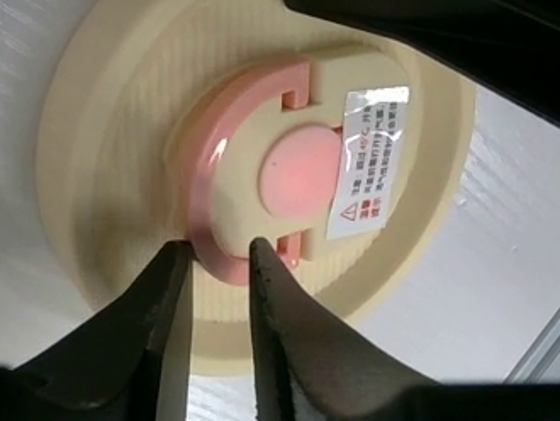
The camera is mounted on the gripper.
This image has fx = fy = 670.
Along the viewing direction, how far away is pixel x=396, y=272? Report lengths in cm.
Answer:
Measured from the camera, pixel x=396, y=272 is 19.5 centimetres away.
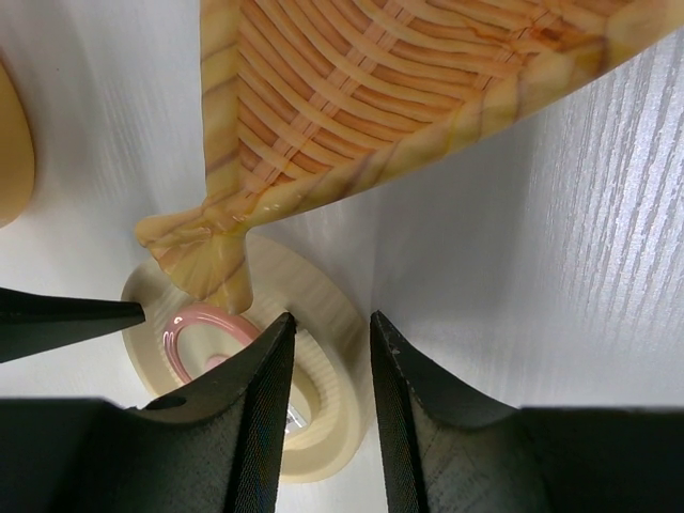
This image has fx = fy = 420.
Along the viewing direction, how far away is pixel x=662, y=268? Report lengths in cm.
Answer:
Measured from the camera, pixel x=662, y=268 is 10.5 centimetres away.
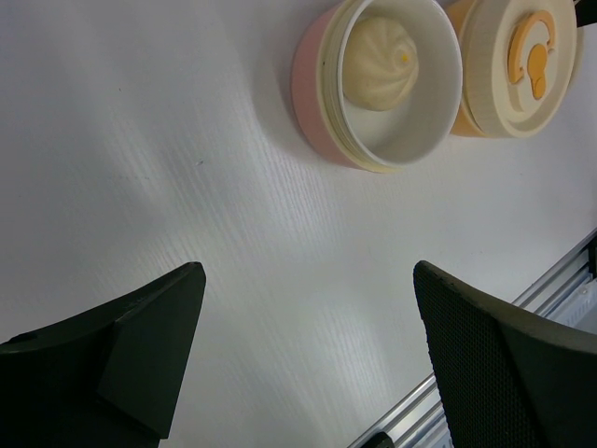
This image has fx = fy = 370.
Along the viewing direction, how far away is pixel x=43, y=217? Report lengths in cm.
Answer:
Measured from the camera, pixel x=43, y=217 is 19.2 centimetres away.
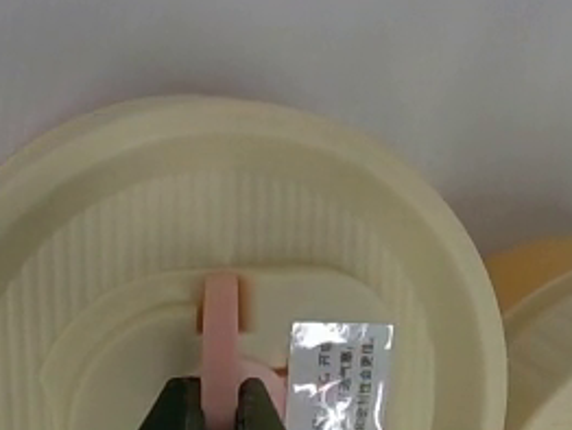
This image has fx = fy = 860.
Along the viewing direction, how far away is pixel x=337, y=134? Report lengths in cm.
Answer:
Measured from the camera, pixel x=337, y=134 is 15.0 centimetres away.
